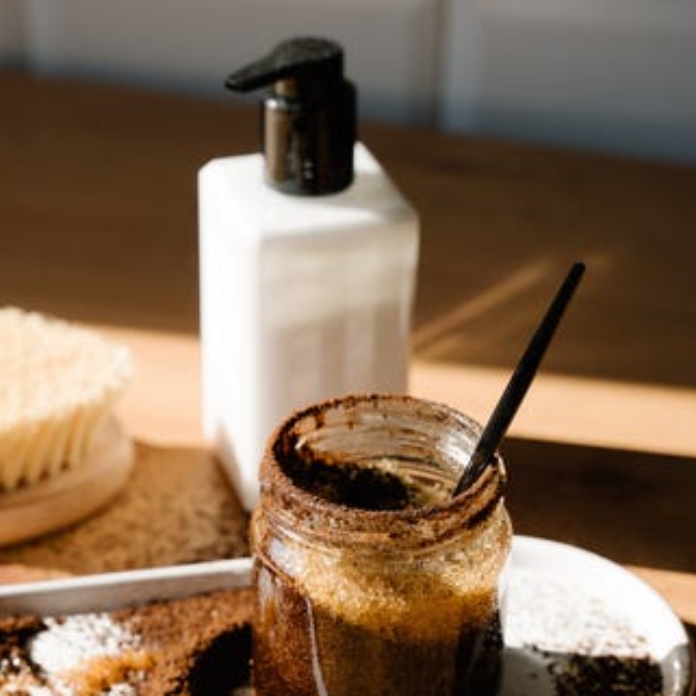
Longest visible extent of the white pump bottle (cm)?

15.6 centimetres

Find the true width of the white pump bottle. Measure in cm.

7.1 centimetres

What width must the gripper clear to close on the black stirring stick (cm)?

0.6 centimetres

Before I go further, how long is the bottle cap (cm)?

5.1 centimetres

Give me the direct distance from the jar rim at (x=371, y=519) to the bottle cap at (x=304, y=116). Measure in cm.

16.0 centimetres

